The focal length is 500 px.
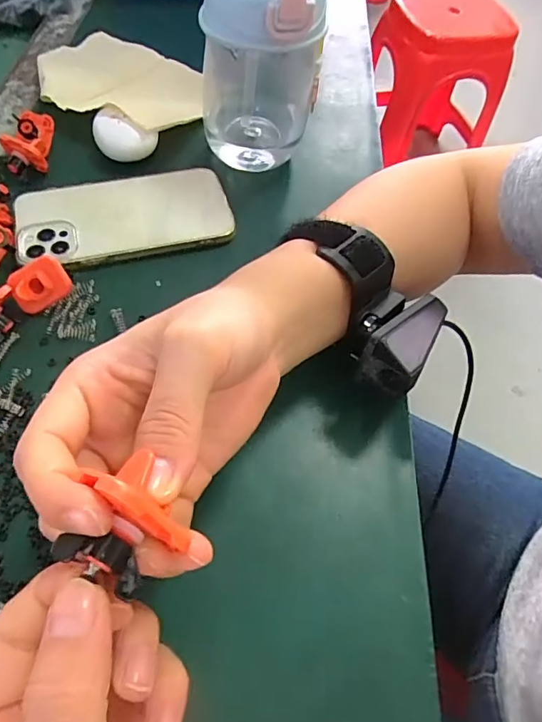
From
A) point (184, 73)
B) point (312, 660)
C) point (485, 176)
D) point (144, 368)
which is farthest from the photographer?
point (184, 73)

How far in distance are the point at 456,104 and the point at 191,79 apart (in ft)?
4.649

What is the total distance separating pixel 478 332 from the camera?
1174mm

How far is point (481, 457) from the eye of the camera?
49.4cm

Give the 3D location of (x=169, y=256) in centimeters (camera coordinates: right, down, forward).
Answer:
(-6.9, -7.2, 33.4)

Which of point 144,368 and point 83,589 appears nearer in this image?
point 83,589

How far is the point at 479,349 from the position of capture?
1.184 metres

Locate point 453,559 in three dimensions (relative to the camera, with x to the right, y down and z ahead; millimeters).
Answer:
(154, 167, 454)

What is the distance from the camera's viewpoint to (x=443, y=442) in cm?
49.3

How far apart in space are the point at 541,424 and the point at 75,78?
117.5 cm

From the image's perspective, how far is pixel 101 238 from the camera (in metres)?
0.327

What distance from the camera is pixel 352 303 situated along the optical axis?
0.851 feet

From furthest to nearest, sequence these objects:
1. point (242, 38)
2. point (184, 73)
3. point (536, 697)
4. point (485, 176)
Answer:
point (184, 73) > point (536, 697) > point (485, 176) > point (242, 38)

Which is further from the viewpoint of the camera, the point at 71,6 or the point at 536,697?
the point at 71,6

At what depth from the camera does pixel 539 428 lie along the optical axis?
1.196 metres

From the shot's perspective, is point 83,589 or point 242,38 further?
point 242,38

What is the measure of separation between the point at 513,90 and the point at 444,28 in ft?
4.717

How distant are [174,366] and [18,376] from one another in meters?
0.159

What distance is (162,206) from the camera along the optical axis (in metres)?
0.342

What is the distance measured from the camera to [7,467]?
25.4cm

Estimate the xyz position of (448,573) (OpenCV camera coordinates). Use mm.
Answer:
(150, 179, 456)

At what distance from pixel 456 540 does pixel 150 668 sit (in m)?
0.363

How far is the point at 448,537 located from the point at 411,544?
0.713ft
